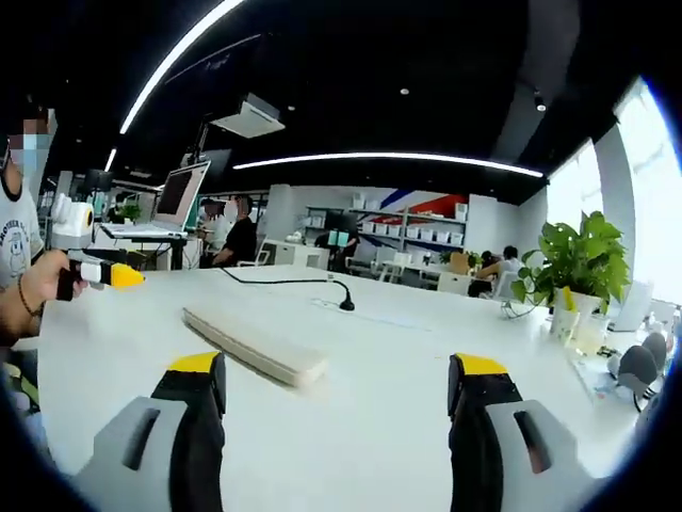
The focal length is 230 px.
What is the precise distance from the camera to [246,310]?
408mm

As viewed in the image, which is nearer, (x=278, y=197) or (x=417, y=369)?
(x=417, y=369)

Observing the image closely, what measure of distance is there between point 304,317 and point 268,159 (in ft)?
16.197

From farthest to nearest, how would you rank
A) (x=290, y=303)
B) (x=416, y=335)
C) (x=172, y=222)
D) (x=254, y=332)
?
(x=172, y=222), (x=290, y=303), (x=416, y=335), (x=254, y=332)

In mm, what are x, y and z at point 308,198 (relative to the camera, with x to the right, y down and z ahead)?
(-788, -1484, 5817)

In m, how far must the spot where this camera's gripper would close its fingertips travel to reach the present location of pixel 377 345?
0.246

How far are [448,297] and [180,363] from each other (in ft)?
3.168

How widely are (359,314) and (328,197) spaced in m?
5.418

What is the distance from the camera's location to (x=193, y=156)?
0.693 m

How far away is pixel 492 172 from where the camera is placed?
11.615 ft

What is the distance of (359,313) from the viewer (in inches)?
20.34

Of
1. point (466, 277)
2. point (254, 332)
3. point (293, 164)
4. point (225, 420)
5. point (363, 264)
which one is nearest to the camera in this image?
point (225, 420)

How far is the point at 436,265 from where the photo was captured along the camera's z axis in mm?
2970

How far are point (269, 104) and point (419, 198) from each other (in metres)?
3.779

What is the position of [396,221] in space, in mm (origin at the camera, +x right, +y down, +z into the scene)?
(1355, -773, 5033)

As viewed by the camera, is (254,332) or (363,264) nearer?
(254,332)

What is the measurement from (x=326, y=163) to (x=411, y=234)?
268.9 cm

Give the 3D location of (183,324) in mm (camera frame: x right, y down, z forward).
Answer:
(-238, 108, 275)

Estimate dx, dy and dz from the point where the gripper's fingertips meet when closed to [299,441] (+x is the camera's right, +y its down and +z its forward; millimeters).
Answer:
(-41, 91, 2)

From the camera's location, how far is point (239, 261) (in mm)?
2198

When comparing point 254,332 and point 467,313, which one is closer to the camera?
point 254,332

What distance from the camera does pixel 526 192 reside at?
341.2 centimetres

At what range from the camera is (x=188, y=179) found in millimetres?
622

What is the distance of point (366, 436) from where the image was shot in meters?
0.143

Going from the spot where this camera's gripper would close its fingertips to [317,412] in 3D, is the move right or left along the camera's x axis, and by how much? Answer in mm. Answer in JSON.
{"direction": "left", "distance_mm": 31}

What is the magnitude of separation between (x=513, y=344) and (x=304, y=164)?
608.3 cm

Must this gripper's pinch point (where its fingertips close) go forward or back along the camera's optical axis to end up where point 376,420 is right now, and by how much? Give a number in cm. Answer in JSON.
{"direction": "forward", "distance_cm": 3.7}
